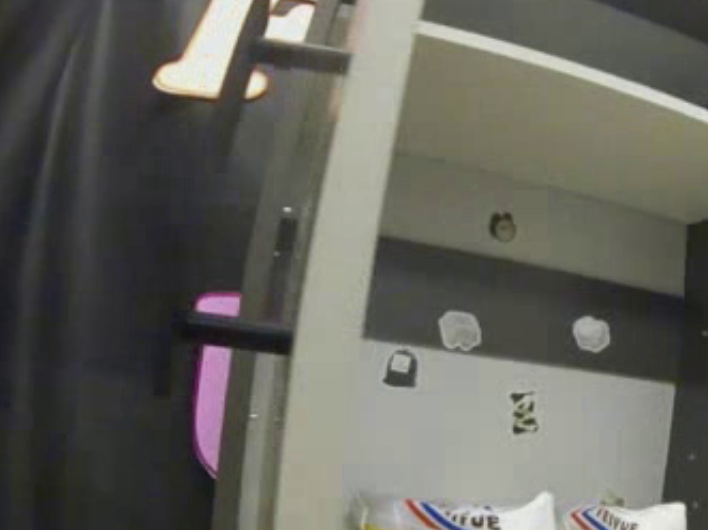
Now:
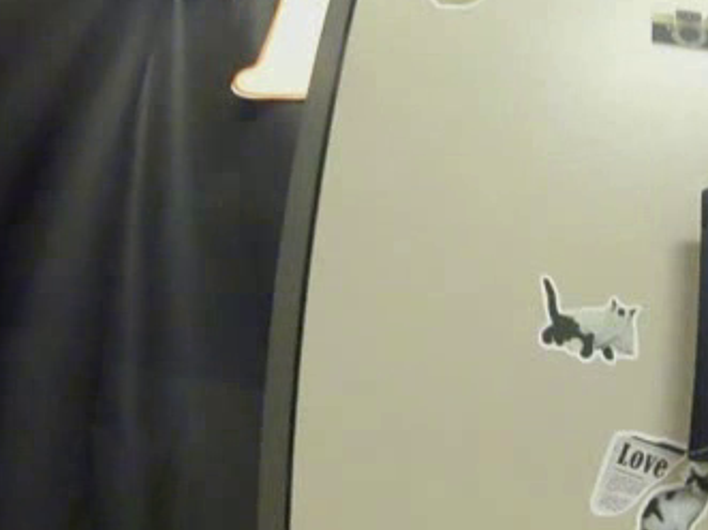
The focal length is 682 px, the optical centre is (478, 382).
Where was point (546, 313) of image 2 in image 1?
moved
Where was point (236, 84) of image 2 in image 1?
[157, 77]
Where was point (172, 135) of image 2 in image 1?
[85, 122]
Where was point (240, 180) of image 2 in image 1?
[148, 174]
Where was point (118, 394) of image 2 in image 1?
[11, 383]
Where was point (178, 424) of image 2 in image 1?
[68, 417]
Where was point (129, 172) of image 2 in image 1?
[42, 155]
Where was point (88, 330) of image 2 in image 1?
out of view
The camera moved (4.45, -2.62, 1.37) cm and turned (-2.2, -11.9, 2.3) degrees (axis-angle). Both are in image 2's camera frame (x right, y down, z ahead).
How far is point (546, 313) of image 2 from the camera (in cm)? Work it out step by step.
Same point in image 1: it moved, so can't triangulate
Estimated depth ≈ 33.2 cm
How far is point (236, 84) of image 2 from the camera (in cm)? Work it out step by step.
Same point in image 1: (157, 77)
Lens distortion: too large to triangulate
Estimated depth ≈ 87.6 cm
